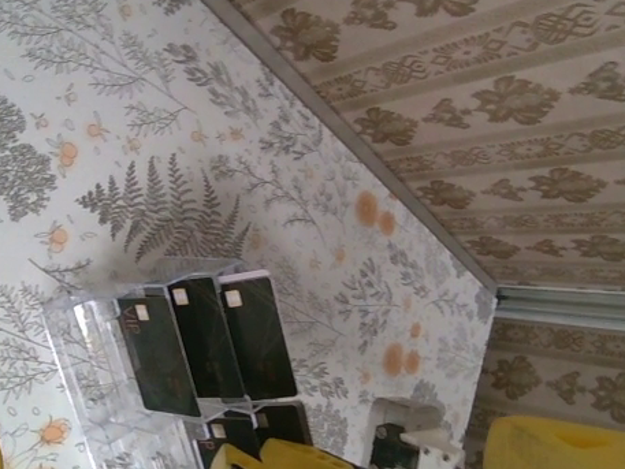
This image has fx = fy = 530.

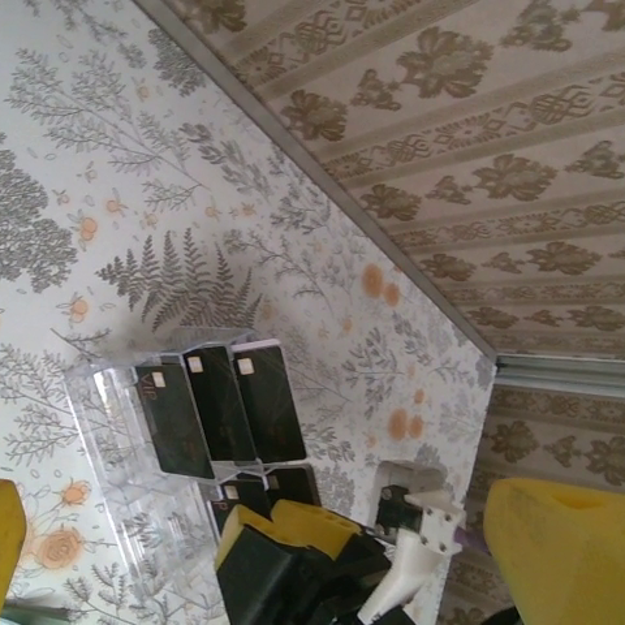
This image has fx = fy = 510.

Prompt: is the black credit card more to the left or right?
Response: Left

